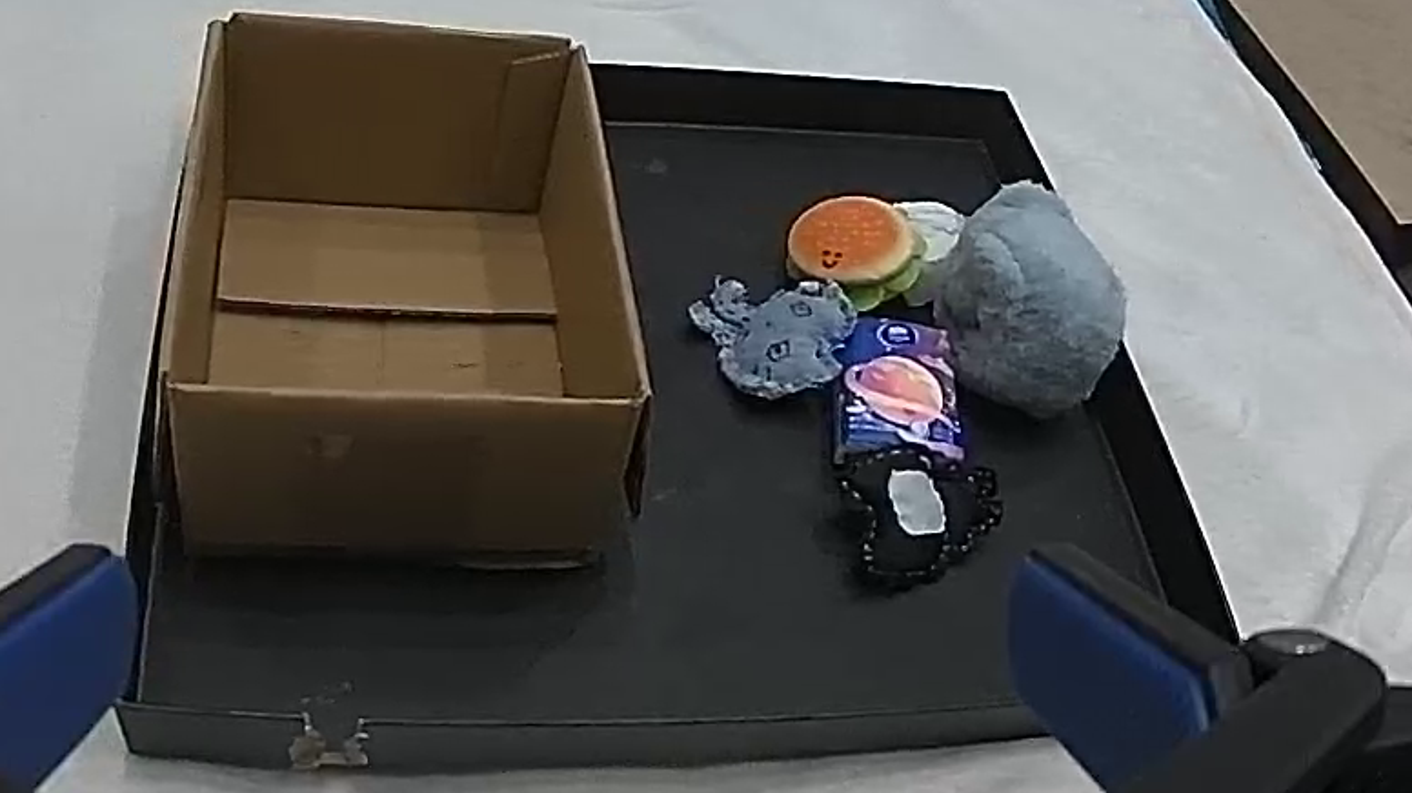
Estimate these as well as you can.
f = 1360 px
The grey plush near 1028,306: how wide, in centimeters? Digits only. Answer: 8.0
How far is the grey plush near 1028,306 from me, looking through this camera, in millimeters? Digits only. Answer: 543
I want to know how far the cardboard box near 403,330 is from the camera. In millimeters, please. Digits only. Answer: 562
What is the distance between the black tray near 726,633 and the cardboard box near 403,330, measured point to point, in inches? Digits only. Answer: 7.2
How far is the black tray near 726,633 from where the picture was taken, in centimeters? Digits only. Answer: 48.7
